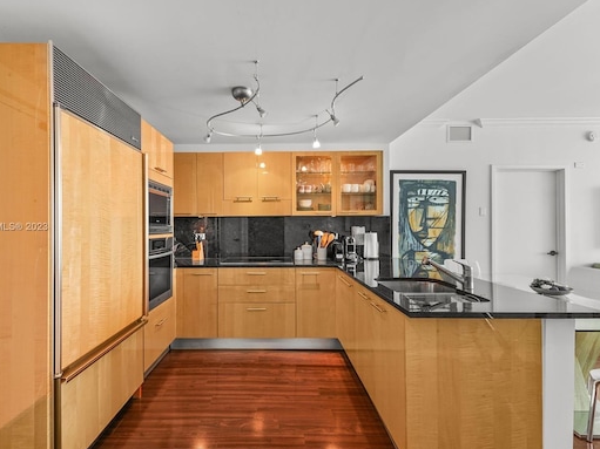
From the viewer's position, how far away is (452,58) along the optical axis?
2.24 meters

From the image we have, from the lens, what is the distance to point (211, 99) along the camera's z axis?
2.78 metres

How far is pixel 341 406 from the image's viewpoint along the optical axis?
2643 mm

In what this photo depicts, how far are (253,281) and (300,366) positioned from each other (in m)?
0.95

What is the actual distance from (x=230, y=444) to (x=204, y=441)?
0.54 feet

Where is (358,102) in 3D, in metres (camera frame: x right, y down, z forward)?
(0.46, -0.97, 2.97)

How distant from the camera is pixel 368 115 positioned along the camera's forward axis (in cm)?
332

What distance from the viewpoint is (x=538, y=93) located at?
3.72 m

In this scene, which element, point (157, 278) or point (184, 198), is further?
point (184, 198)

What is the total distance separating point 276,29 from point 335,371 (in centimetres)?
276

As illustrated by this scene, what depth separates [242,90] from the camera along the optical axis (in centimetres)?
256

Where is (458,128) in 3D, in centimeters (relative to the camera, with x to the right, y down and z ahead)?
(189, -115, 456)

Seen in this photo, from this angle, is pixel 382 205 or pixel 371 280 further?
pixel 382 205

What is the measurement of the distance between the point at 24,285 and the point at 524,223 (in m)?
4.97

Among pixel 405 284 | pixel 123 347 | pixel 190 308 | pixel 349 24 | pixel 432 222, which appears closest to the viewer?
pixel 349 24

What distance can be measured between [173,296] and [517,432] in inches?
111

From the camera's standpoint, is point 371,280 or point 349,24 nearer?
point 349,24

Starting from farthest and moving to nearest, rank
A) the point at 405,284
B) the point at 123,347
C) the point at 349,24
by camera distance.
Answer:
1. the point at 405,284
2. the point at 123,347
3. the point at 349,24

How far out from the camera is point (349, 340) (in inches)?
125

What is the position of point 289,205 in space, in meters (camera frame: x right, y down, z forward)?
(-0.13, -0.22, 4.25)

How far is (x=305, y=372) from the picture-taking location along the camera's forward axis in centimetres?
326

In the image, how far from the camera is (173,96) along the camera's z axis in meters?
2.72

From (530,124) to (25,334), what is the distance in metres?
5.25
